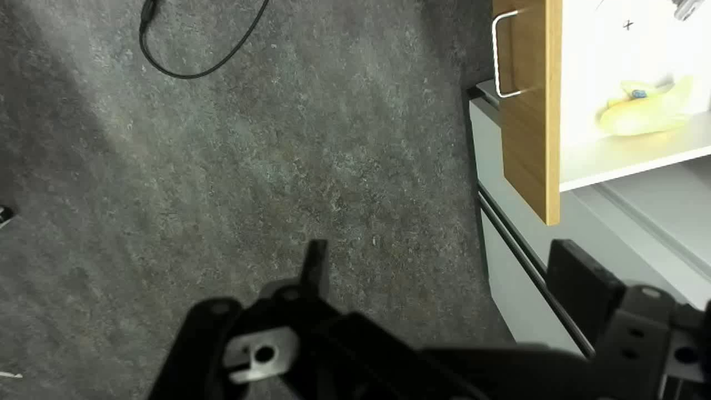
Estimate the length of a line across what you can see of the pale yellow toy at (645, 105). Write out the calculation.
Actual size ≈ 6.9 cm
Edges: (644, 84), (648, 132)
Apparent size = √((648 - 644)² + (132 - 84)²) = 48 px
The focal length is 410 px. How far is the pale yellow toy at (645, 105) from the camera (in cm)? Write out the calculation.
Distance from the camera = focal length × actual size / apparent size = 410 × 6.9 / 48 = 58.9 cm
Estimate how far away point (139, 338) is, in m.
1.898
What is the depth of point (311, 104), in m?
1.378
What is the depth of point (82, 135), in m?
1.368
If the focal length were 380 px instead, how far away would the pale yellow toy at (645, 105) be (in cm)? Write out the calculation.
Distance from the camera = focal length × actual size / apparent size = 380 × 6.9 / 48 = 54.6 cm
